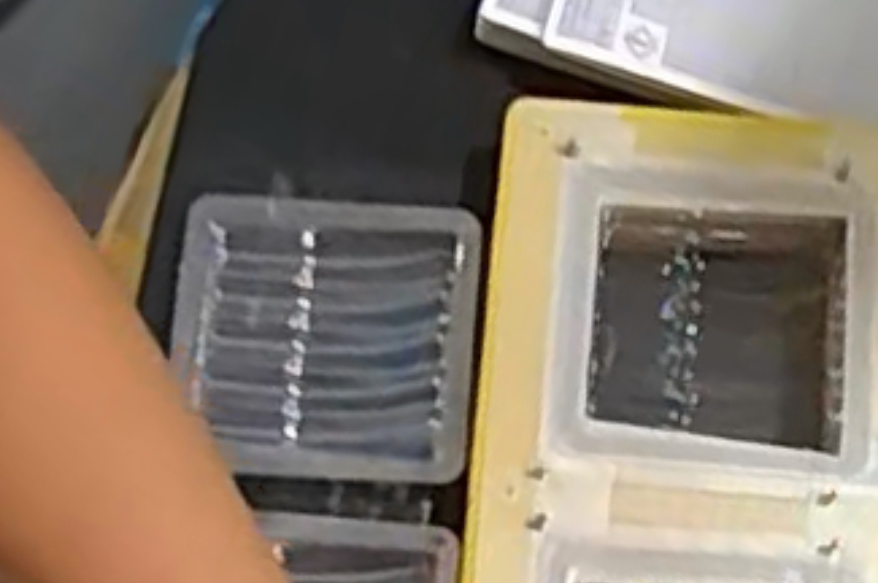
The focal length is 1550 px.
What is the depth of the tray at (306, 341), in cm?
54.6
